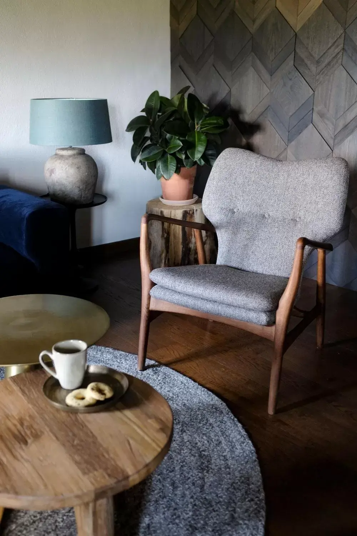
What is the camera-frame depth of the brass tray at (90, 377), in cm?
130.1
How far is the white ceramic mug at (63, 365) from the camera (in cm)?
126.2
